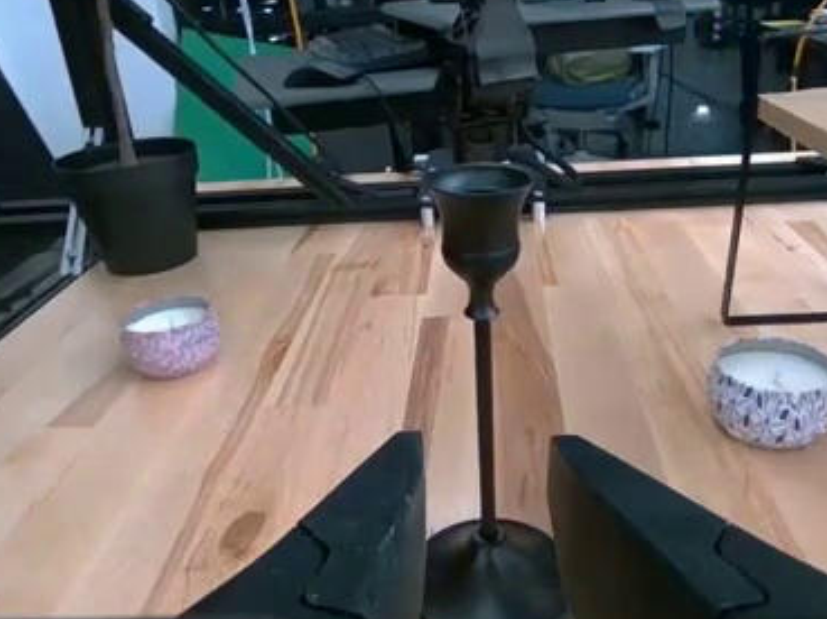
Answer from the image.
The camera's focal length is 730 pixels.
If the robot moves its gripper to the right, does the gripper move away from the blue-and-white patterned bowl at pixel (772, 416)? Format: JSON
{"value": false}
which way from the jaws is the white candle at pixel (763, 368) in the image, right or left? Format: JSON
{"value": "right"}
